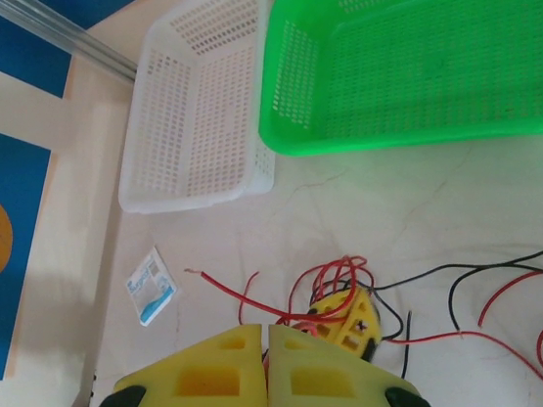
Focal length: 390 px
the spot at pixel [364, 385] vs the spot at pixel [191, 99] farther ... spot at pixel [191, 99]
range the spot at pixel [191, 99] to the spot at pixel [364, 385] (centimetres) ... 69.1
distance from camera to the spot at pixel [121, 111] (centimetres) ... 86.0
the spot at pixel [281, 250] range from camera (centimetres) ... 52.8
